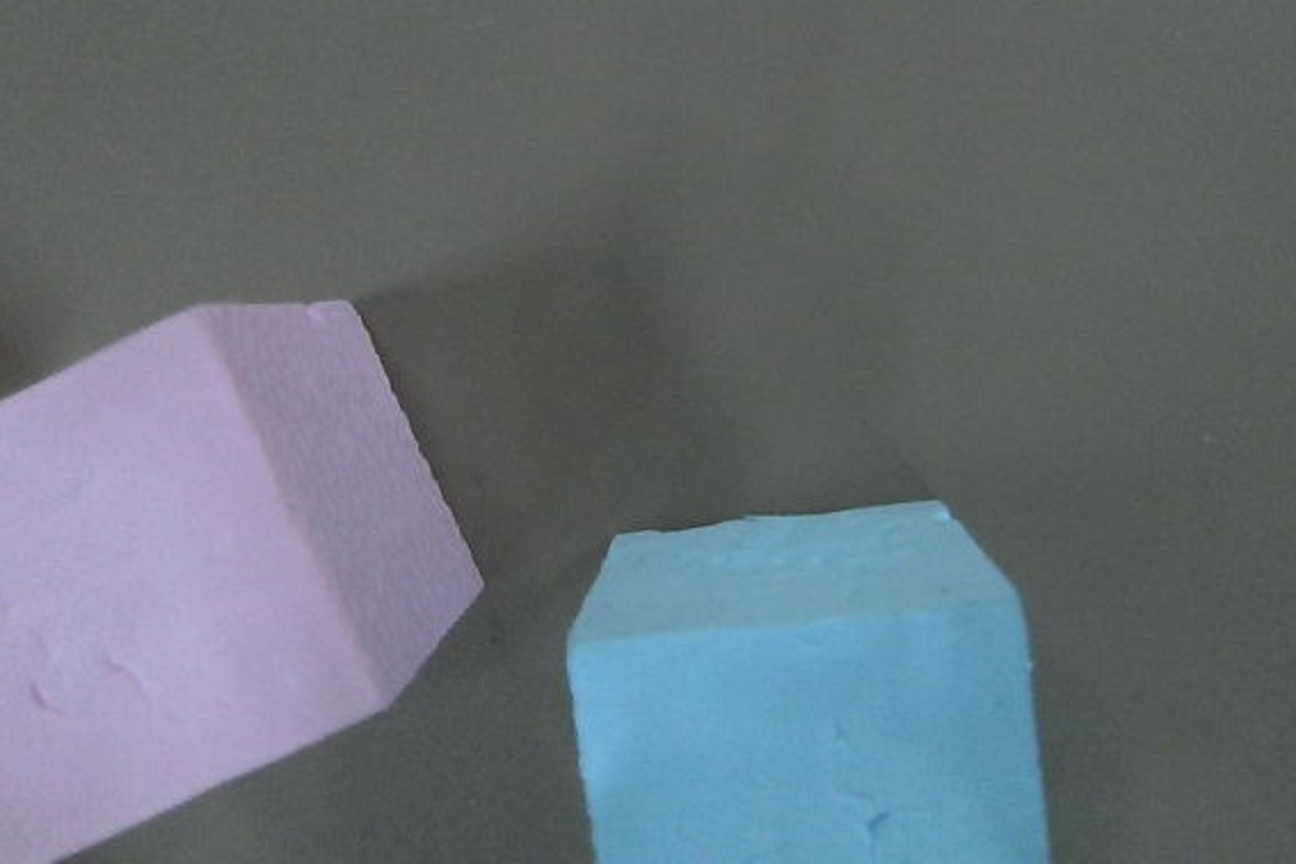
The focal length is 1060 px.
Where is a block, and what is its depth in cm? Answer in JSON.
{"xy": [232, 565], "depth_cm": 13.9}
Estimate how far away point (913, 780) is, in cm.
13.7
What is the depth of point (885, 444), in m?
0.200
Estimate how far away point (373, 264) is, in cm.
19.9
